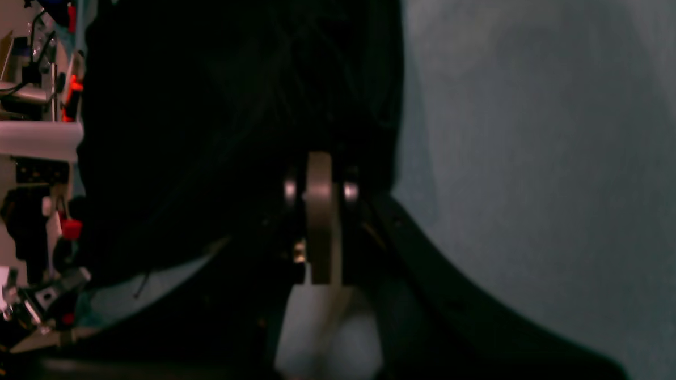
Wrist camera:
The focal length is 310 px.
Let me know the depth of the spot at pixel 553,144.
~0.102 metres.
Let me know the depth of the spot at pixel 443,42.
~0.124 metres.
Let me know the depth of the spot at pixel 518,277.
~0.108 metres.
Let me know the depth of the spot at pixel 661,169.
~0.086 metres.
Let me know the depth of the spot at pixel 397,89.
~0.123 metres.
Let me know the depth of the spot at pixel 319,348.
~0.164 metres.
